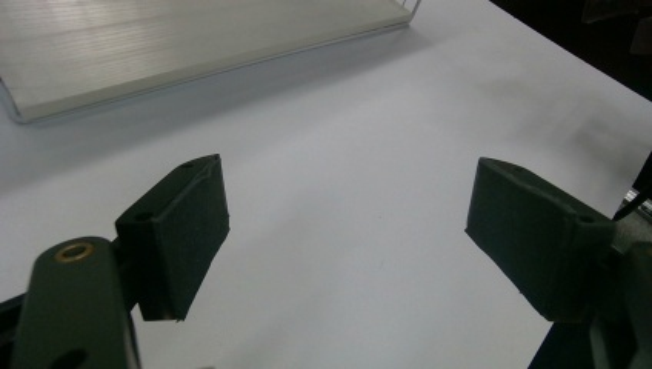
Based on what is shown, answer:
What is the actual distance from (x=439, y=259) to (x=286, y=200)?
0.109 metres

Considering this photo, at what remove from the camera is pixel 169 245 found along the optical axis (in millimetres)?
73

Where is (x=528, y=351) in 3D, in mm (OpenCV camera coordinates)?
(121, 100, 198)

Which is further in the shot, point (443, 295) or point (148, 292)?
point (443, 295)

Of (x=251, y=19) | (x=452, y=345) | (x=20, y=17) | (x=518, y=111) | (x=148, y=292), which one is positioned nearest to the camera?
(x=148, y=292)

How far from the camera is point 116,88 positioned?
0.740ft

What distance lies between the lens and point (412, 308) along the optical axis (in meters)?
0.198

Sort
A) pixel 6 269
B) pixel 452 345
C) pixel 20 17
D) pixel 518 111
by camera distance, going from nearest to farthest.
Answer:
pixel 6 269, pixel 452 345, pixel 20 17, pixel 518 111

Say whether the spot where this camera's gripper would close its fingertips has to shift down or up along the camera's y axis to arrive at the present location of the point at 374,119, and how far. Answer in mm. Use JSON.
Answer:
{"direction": "up", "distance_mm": 53}

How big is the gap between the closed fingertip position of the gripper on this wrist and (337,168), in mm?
143

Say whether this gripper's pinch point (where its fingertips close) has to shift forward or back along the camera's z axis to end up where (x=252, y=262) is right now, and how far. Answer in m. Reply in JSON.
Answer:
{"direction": "forward", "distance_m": 0.083}

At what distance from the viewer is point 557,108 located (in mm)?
385

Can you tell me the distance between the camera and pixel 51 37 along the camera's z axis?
23.3 centimetres

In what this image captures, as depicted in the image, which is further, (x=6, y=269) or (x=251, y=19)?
(x=251, y=19)

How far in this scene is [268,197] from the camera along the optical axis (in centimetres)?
21.9

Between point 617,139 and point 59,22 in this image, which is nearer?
point 59,22

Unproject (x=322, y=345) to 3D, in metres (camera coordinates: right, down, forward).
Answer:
(-0.002, 0.084, 0.173)

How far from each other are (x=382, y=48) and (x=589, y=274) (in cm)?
33.9

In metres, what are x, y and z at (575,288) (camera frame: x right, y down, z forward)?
(0.056, 0.023, 0.074)

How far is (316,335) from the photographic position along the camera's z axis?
17.5cm

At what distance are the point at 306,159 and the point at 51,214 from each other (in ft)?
0.506

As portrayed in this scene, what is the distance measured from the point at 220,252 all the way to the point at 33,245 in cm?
9.1

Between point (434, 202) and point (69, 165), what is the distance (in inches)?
9.58

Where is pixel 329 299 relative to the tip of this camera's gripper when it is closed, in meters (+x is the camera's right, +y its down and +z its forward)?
(-0.003, 0.069, 0.082)

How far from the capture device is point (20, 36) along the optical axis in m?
0.226

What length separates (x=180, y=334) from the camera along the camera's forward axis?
16.0 centimetres

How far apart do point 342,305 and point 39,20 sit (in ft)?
0.952
